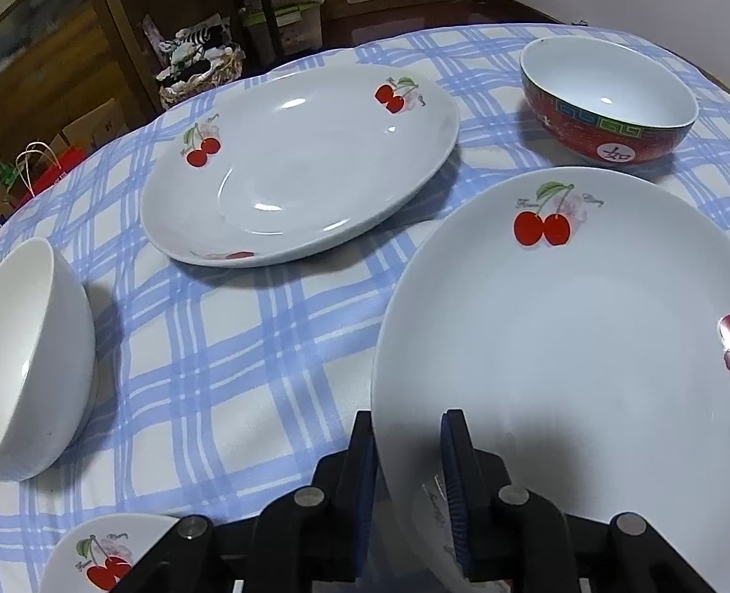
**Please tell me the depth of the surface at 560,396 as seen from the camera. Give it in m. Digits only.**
0.127

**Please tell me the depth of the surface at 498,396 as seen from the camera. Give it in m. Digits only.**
0.130

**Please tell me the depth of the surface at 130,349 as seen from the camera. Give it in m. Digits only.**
0.171

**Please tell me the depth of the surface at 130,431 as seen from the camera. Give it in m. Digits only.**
0.147

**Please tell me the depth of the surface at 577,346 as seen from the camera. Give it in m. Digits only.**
0.134

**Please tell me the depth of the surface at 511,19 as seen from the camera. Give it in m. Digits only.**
1.409

